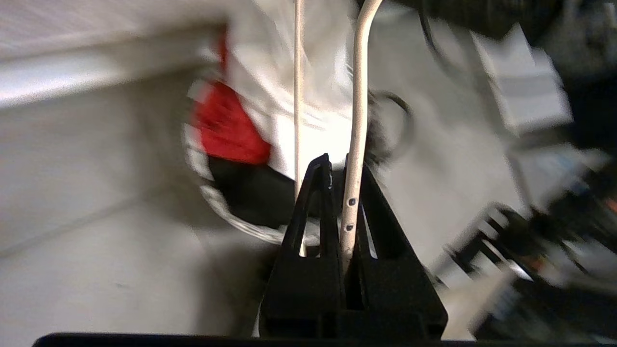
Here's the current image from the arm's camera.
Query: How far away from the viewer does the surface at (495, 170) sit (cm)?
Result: Approximately 141.8 cm.
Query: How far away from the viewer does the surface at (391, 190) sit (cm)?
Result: Approximately 108.3 cm.
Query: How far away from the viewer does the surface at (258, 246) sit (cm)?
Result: Approximately 82.1 cm.
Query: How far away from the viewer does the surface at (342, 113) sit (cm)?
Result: Approximately 47.7 cm.
